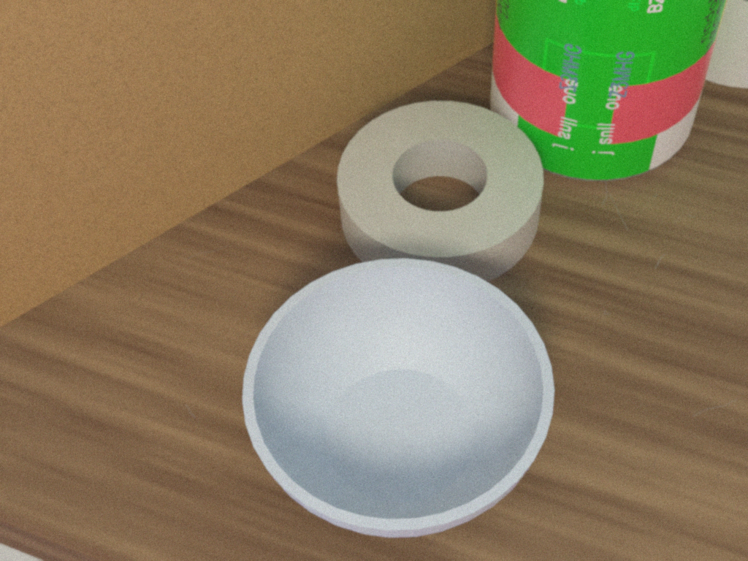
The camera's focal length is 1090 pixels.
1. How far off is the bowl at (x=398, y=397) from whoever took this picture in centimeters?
33.6
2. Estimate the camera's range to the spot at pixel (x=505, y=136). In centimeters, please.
37.7
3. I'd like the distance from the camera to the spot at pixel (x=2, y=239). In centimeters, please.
33.7
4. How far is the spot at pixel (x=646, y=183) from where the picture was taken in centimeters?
38.6
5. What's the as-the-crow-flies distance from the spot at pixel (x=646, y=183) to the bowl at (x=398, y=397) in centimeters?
12.4
